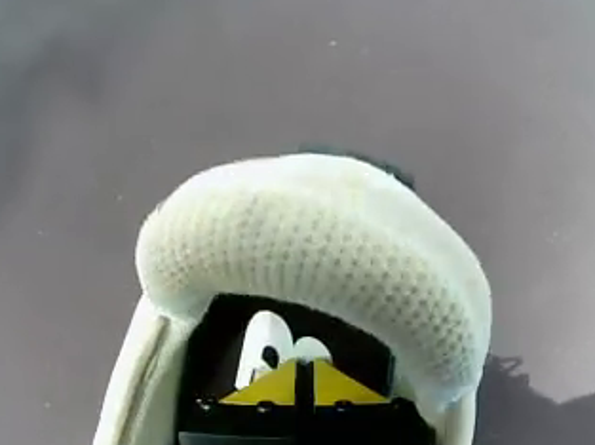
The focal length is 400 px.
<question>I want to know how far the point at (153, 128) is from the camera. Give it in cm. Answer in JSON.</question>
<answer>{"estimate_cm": 16.6}</answer>
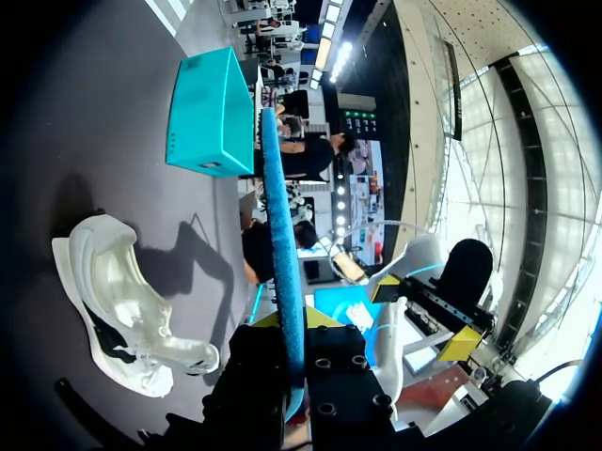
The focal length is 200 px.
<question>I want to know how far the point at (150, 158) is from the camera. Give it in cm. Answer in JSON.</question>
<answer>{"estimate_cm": 29.0}</answer>
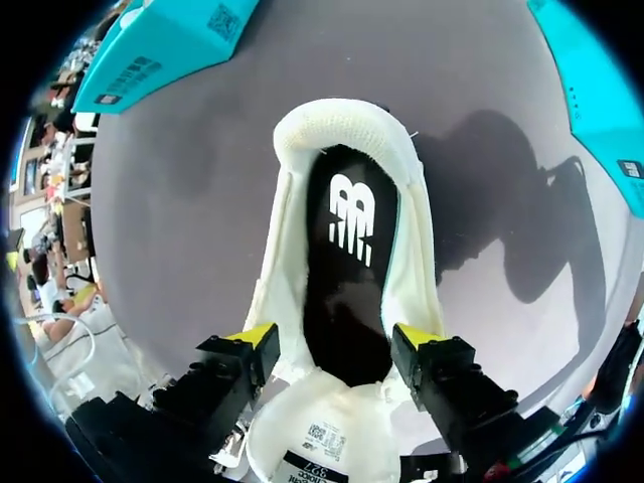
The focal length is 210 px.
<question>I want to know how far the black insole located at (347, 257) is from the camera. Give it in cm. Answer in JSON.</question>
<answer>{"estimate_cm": 14.4}</answer>
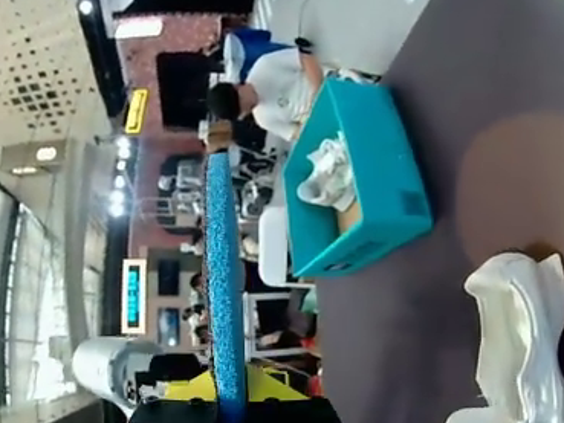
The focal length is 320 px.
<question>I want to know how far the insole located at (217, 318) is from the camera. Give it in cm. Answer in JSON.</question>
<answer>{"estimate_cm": 8.2}</answer>
